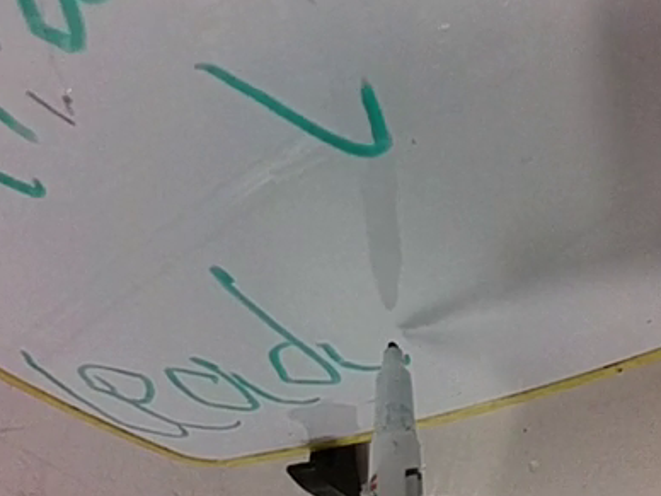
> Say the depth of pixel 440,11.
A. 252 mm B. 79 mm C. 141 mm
B.
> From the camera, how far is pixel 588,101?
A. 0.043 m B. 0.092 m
B.
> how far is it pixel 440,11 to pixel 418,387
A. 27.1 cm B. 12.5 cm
B.
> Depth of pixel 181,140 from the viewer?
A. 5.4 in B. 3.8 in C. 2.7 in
B.
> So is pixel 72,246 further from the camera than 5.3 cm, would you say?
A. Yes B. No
A.
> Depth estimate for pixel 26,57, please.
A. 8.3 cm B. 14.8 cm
A.
